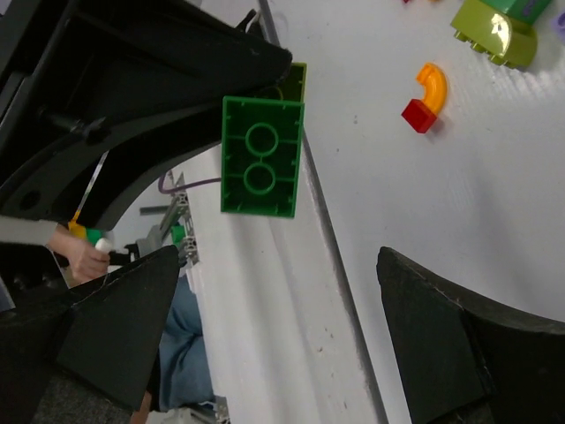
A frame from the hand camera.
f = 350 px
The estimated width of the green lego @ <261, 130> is 31 mm.
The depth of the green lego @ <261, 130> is 143 mm.
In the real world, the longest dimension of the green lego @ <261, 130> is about 46 mm.
